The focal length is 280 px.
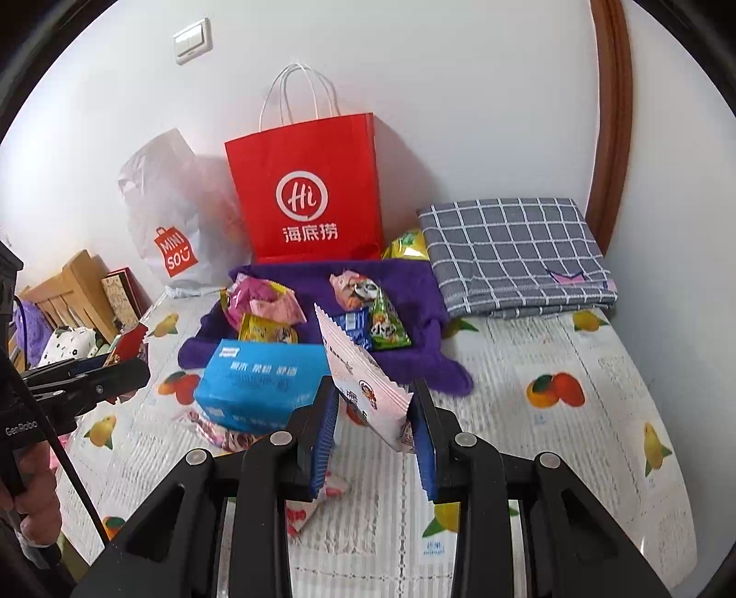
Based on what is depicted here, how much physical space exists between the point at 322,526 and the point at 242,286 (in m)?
0.32

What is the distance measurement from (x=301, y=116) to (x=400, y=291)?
1.164 feet

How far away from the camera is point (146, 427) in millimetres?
264

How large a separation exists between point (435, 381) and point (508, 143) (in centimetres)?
43.8

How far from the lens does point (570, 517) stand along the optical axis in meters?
0.04

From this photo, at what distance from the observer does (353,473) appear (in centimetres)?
23.4

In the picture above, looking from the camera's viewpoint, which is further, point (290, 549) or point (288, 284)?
point (288, 284)

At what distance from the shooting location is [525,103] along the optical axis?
348mm

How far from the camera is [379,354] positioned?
302 millimetres

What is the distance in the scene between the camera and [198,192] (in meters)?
0.39

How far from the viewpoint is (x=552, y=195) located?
0.46 meters

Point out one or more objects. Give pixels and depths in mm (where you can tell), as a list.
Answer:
- white light switch [192,42]
- pink sachet [363,381]: 110 mm
- plain white wall [460,92]: 356 mm

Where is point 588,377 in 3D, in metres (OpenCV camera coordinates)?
(0.271, 0.081, 0.278)

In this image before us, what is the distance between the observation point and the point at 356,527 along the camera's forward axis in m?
0.19

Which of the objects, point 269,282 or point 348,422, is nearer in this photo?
point 348,422

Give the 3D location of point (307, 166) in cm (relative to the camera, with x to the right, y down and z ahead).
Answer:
(-9.6, -21.4, 36.7)

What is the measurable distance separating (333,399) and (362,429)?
0.19m

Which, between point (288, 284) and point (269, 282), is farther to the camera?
point (288, 284)
